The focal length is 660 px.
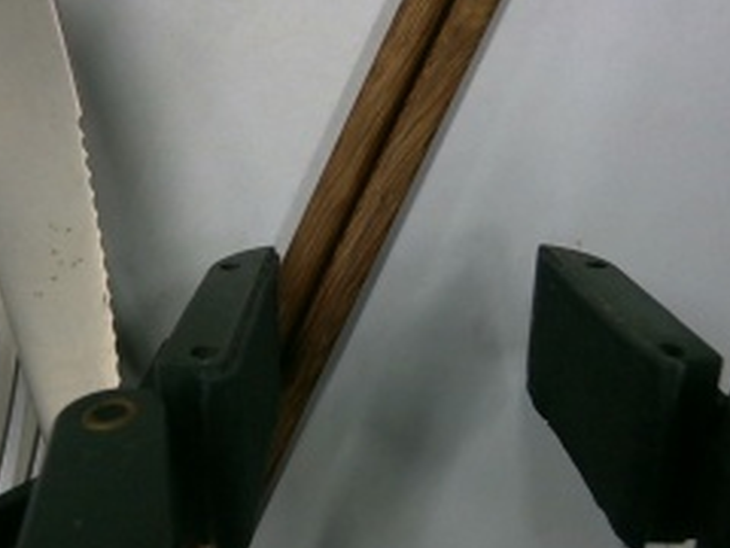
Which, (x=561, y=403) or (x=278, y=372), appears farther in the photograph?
(x=278, y=372)

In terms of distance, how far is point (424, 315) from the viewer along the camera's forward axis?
0.12 m

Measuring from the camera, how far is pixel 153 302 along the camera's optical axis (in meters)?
0.11

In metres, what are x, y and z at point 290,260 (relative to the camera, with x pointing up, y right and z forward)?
(0.002, -0.013, 0.112)

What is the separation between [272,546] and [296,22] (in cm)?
9.1

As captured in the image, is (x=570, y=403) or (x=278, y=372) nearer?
(x=570, y=403)

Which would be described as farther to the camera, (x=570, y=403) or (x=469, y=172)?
(x=469, y=172)

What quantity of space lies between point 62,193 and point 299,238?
0.04 m

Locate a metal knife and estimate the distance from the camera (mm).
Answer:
[19, 117], 95 mm

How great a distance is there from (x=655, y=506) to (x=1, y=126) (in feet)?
0.33

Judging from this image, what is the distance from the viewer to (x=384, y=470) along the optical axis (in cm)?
11.6

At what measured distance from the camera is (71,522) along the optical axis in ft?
0.17

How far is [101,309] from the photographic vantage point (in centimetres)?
9.4

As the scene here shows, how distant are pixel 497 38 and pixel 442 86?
0.048 feet

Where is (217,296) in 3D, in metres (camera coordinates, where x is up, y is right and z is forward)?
(-0.003, -0.018, 0.081)

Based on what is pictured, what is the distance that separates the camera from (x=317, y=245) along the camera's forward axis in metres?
0.11

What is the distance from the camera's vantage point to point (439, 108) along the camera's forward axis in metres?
0.11

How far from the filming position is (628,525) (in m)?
0.07
